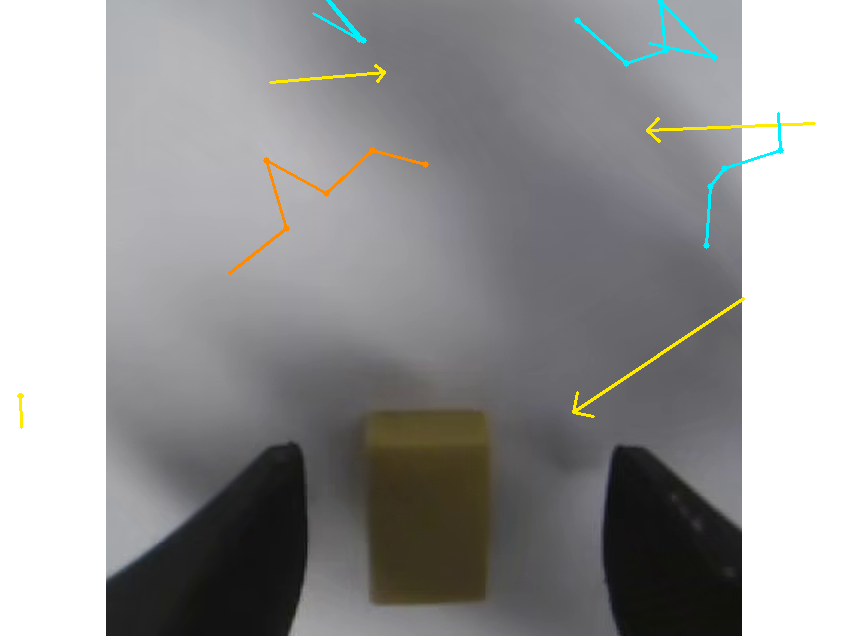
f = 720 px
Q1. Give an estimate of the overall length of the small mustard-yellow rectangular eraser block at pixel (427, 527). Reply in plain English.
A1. 1.4 in or so.

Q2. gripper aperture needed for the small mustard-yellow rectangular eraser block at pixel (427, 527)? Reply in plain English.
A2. About 0.8 in across.

